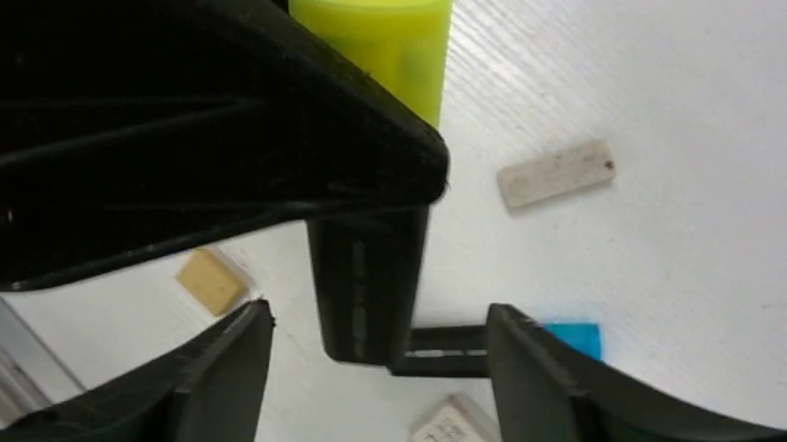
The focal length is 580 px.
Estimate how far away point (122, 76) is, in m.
0.08
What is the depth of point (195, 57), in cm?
7.8
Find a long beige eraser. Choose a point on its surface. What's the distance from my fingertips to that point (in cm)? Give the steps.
Where the fingertips would meet: pixel (375, 315), depth: about 14.9 cm
Long beige eraser: pixel (587, 164), depth: about 27.7 cm
Ahead = object depth - fingertip depth = 27.7 - 14.9 = 12.8 cm
Right of the fingertips: about 10.2 cm
Down from the fingertips: about -5.4 cm
Straight-line distance = sqrt(ahead^2 + right^2 + down^2) = sqrt(12.8^2 + 10.2^2 + (-5.4)^2) = 17.2 cm
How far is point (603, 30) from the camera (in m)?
0.29
